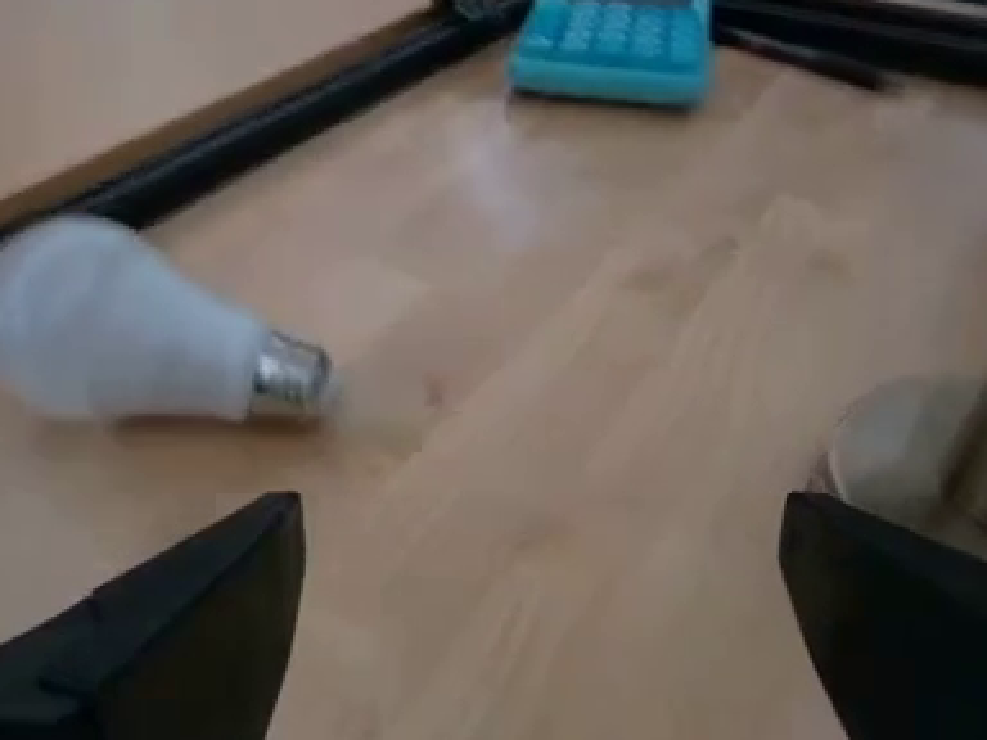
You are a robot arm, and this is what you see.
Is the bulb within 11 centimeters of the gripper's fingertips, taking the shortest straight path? No.
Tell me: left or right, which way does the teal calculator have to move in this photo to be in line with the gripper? Left.
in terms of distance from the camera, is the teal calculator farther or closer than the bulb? Farther.
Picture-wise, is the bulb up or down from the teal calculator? Down.
